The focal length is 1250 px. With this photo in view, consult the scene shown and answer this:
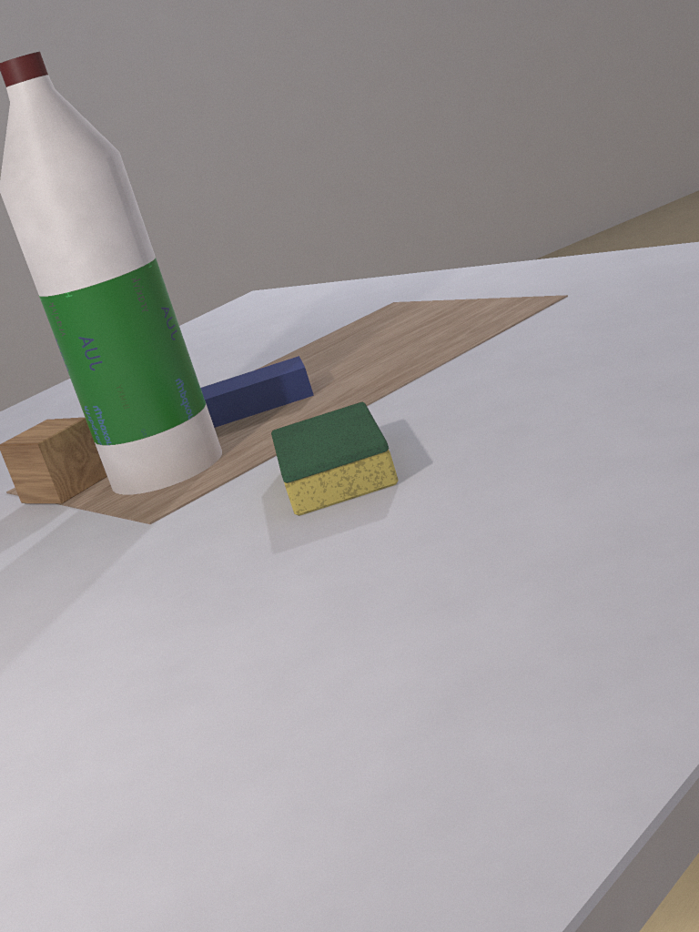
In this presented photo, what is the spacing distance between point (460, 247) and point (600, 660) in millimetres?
3793

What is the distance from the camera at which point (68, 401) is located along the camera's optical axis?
1.285m

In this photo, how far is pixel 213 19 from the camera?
3.684 meters

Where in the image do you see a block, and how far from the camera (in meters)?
(53, 460), 0.940 meters

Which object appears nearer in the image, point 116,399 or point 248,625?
point 248,625

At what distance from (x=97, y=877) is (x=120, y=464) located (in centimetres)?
46.7

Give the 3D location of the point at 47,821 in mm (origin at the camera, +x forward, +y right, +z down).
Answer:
(525, -127, 150)

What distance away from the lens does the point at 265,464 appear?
0.897m

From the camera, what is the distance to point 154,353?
0.887m

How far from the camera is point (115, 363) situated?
87.9 cm

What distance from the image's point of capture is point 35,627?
73.3 cm

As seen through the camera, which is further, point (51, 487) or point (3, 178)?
point (51, 487)

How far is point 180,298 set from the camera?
3.773 meters

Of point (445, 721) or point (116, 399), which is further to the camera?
point (116, 399)

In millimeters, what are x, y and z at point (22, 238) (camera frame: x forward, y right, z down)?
(867, -228, -158)

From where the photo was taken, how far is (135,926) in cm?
44.2

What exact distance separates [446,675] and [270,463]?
0.378 meters

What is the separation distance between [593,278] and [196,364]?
0.411m
